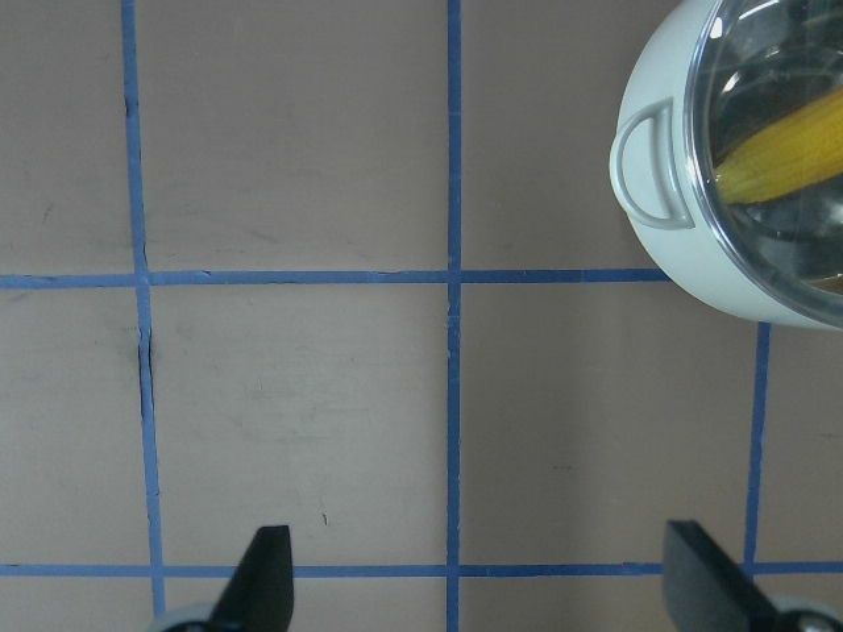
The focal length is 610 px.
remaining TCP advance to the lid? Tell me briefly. Around 0.268 m forward.
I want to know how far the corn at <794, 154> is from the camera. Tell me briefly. The depth is 0.369 m.
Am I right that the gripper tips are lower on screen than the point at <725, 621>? No.
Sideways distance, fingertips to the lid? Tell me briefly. Should be 0.217 m to the right.
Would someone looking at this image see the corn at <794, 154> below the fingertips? No.
